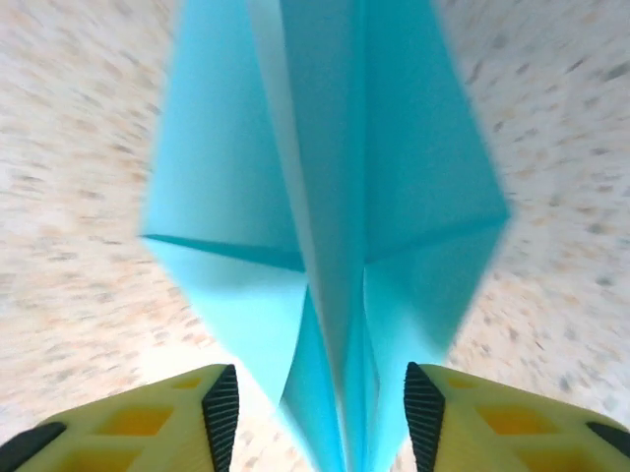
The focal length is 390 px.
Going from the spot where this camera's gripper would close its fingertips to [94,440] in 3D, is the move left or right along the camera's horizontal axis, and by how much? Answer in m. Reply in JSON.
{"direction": "left", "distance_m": 0.035}

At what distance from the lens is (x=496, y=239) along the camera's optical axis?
0.118 meters

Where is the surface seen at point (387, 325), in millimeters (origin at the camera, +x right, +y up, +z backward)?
(23, -27, -123)

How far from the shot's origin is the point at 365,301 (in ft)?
0.401

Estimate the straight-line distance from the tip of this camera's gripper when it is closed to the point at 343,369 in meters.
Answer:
0.033

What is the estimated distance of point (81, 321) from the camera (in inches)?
5.27

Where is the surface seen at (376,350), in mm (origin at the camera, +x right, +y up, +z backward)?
(19, -36, -124)

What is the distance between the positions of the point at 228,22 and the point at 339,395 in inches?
4.64

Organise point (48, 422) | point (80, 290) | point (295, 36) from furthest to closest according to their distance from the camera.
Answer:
point (80, 290) > point (295, 36) > point (48, 422)

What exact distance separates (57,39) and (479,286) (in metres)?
0.149

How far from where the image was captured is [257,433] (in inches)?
5.48

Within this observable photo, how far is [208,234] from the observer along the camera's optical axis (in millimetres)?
123

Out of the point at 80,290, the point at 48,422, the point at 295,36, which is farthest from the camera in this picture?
the point at 80,290

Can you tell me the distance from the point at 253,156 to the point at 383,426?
9.6 centimetres

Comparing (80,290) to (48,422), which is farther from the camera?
(80,290)

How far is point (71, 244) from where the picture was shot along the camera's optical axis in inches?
5.02

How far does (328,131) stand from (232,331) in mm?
72

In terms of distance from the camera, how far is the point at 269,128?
114 millimetres

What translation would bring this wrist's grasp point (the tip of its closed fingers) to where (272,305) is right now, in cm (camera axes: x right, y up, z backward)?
(-1.6, 1.3, -3.3)

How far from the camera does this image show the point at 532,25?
10.4cm

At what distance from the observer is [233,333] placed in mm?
130

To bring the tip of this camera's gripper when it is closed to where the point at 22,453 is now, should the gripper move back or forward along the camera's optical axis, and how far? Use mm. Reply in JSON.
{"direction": "back", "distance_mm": 38}

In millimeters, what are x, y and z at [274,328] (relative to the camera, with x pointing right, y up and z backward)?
(-14, -29, -127)

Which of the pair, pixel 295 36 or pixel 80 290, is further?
pixel 80 290

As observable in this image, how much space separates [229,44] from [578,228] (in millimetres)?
117

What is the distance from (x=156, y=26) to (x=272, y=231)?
0.069 metres

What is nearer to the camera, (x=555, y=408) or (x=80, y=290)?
(x=555, y=408)
